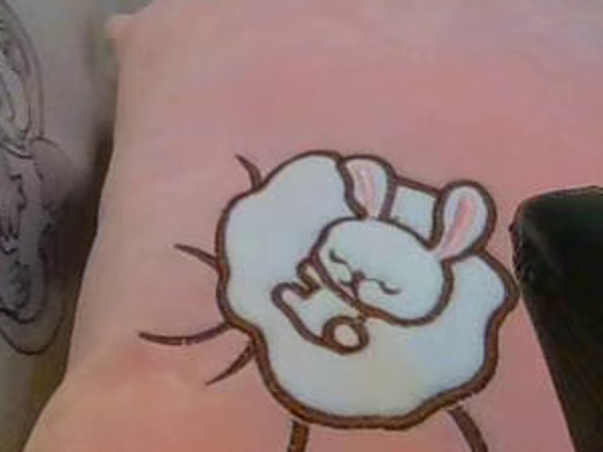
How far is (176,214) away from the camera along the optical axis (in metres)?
0.24

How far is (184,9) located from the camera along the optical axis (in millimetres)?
399

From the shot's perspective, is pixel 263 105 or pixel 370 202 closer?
pixel 370 202

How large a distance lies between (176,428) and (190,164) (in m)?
0.09

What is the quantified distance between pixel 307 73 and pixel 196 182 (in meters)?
0.07

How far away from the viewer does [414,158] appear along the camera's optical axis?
0.801 feet

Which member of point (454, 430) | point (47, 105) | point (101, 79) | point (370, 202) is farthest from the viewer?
point (101, 79)

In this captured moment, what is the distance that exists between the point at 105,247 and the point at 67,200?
74 mm

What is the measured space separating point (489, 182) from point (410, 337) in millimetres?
56

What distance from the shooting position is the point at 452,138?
25.0cm

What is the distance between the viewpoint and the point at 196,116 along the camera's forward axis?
11.20 inches

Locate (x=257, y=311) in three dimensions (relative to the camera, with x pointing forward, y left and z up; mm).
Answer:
(212, 12, -22)

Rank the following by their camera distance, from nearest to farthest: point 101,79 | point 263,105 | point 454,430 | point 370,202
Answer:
point 454,430, point 370,202, point 263,105, point 101,79

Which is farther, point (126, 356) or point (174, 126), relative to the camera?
point (174, 126)

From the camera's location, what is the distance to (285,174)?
0.802 ft

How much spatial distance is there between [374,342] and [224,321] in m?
0.04

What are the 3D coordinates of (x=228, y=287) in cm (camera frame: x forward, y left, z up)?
(21.8, 2.0, -1.6)

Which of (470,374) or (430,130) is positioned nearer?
(470,374)

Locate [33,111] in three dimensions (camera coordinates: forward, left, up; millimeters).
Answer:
(310, 105, 44)

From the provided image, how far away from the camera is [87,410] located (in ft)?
0.67

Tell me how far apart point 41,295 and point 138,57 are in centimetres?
15.6

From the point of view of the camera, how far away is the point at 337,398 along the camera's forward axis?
19.6cm

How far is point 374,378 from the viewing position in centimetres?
19.8
